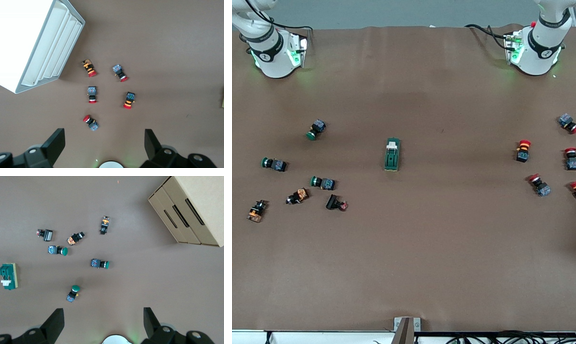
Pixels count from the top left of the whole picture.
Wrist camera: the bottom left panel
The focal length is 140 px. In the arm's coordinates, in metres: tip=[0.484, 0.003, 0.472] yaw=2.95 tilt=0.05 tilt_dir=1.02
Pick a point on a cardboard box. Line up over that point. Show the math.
Cardboard box: at (196, 207)
Spot straight below the gripper: (111, 256)
Gap right in the image ≈ 0.233 m
Gap up in the image ≈ 0.165 m
Image right, in the arm's axes = (cos(yaw), sin(yaw)) = (cos(2.95), sin(2.95)) = (-0.982, 0.190)
Image up, in the arm's axes = (-sin(yaw), cos(yaw)) = (-0.190, -0.982)
Move = gap right × image right + gap up × image up = 0.233 × (-0.982, 0.190) + 0.165 × (-0.190, -0.982) = (-0.260, -0.118) m
New position = tip + move = (0.484, 0.003) + (-0.260, -0.118) = (0.224, -0.115) m
Distance to move = √((-0.260)² + (-0.118)²) = 0.286 m
Already lined up (within 0.02 m)? 0.286 ≥ 0.02, so no
